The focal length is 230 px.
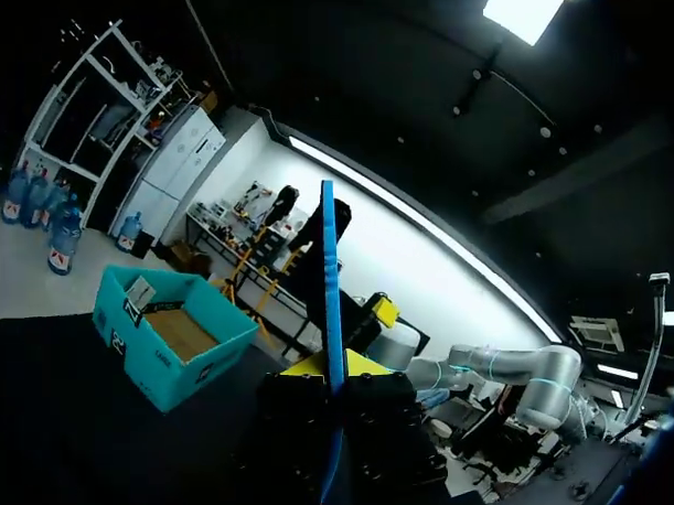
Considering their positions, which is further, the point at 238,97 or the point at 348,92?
the point at 238,97

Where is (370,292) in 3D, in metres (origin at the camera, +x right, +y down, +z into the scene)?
(0.456, 0.554, 3.159)

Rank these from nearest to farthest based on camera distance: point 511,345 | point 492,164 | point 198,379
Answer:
point 198,379 → point 492,164 → point 511,345

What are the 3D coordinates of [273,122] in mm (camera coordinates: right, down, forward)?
(-1028, -2089, 3236)

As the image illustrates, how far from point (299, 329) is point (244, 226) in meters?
1.720

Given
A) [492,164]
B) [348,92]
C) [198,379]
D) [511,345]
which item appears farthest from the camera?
[511,345]

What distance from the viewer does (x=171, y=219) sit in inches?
107.51

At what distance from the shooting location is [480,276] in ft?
10.440

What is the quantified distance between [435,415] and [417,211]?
3.133 meters

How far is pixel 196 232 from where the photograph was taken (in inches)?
130.54

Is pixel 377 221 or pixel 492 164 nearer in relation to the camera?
pixel 492 164

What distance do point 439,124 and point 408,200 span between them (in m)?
1.109

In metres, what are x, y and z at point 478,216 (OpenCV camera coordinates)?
(1.976, -0.521, 2.819)

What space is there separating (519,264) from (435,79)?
2870 millimetres

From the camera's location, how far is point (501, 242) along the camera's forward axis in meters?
2.871

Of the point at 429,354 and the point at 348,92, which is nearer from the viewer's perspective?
the point at 348,92

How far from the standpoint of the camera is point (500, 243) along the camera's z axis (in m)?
2.871

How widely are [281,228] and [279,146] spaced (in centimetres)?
153.4

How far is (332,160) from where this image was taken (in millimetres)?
3085

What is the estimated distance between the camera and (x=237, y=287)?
3.281 meters

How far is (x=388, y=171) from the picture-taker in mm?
3100

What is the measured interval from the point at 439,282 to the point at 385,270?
849 millimetres

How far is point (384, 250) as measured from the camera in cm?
326.8
